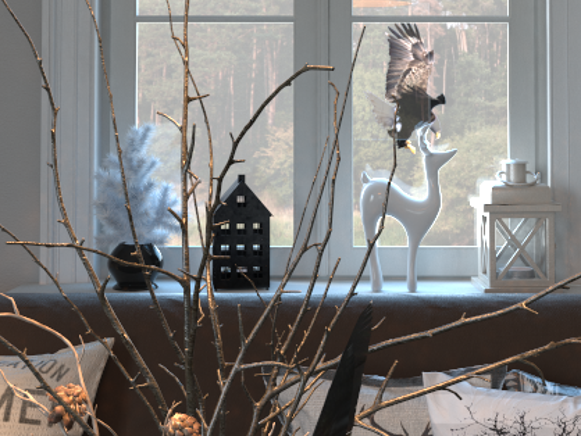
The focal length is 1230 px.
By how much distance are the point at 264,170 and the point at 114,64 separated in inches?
19.0

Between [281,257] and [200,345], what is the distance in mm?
675

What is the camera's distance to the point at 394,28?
318cm

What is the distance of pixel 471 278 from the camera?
3.15 m

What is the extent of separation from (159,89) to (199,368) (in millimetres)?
919

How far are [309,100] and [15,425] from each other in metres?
1.19

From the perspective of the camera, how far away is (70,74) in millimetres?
3200

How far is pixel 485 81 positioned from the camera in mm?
3174

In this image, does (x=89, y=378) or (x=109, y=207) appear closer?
(x=89, y=378)

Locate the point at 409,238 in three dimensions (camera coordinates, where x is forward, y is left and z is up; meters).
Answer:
(3.02, -0.29, -0.05)

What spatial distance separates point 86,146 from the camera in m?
3.22

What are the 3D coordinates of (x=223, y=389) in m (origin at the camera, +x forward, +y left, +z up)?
(1.11, 0.06, -0.15)

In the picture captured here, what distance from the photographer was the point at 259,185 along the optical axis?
3.25 meters

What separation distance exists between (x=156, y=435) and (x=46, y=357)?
0.28m

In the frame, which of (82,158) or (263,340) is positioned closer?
(263,340)

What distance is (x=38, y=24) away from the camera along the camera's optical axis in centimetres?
321

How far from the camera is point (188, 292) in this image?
1104 millimetres

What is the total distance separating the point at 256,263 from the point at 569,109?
2.90 ft

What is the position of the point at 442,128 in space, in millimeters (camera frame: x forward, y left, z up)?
(3196, -398, 234)

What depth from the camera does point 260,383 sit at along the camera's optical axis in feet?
8.55

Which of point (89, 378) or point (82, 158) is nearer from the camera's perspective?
point (89, 378)
